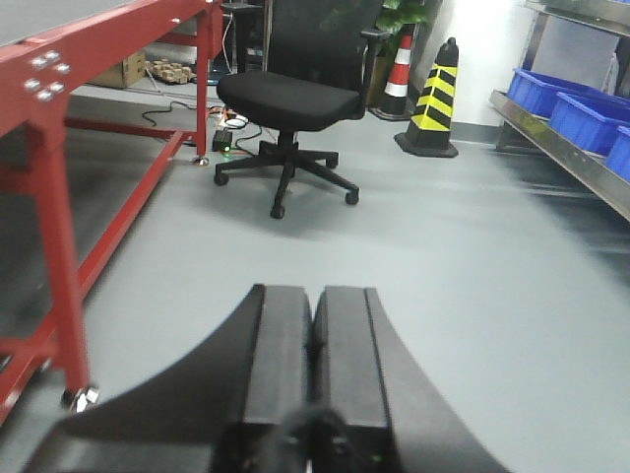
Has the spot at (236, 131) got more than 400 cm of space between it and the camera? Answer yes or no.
no
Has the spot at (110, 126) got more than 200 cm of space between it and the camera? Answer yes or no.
yes
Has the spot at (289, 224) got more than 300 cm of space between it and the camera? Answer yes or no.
no
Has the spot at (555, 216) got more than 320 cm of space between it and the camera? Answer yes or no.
no
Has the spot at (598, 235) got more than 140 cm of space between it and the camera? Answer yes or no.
yes
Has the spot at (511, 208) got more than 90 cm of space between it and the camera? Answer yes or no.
yes
